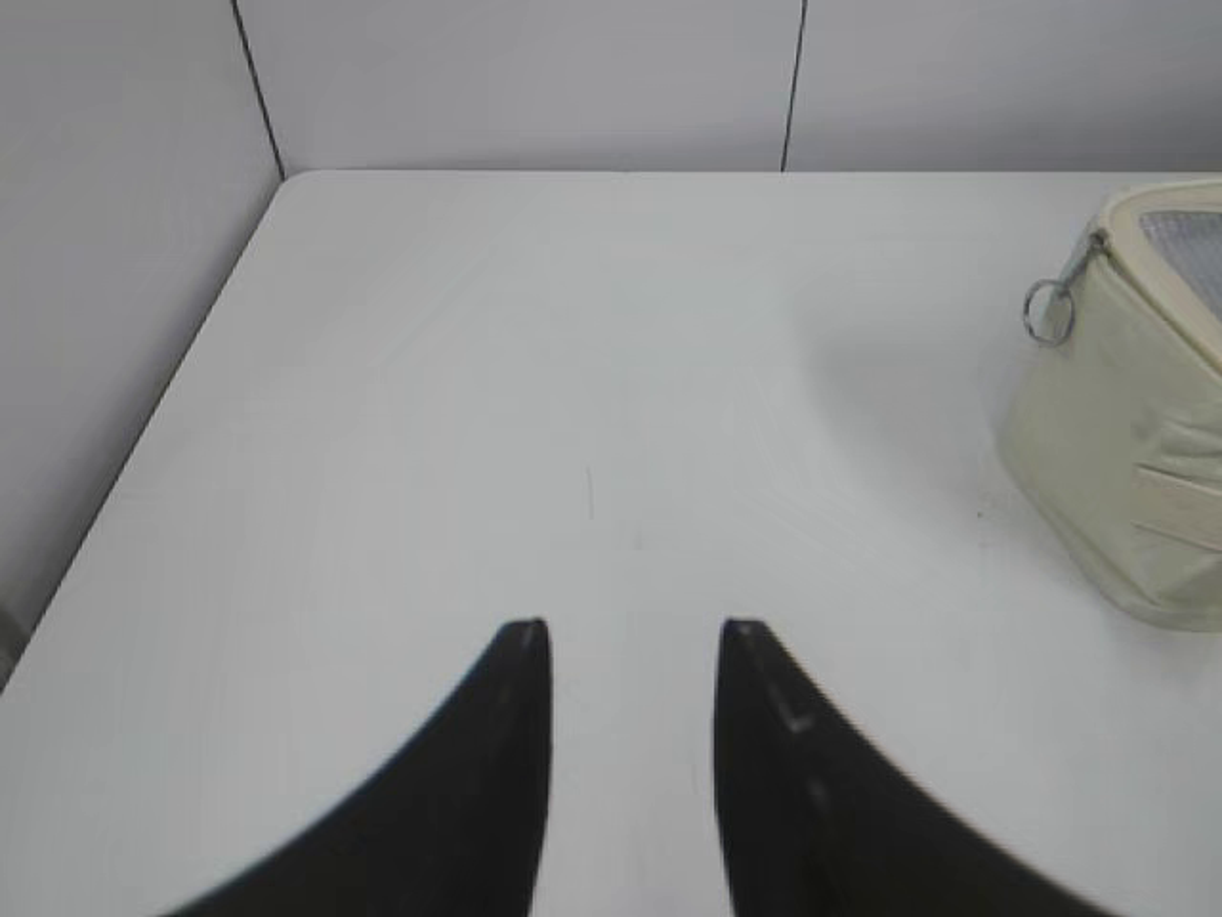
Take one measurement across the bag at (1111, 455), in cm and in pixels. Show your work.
Actual size ≈ 17.9 cm
Opposite edges: (1111, 199), (1111, 600)
Apparent size = 600 − 199 = 401 px
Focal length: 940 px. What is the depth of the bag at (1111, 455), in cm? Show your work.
Distance from the camera = focal length × actual size ÷ apparent size = 940 × 17.9 ÷ 401 = 42.0 cm
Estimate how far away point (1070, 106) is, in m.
0.727
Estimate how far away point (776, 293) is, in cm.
60.7
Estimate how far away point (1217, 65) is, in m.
0.709
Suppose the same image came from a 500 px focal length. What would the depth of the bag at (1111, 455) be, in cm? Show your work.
Distance from the camera = focal length × actual size ÷ apparent size = 500 × 17.9 ÷ 401 = 22.3 cm
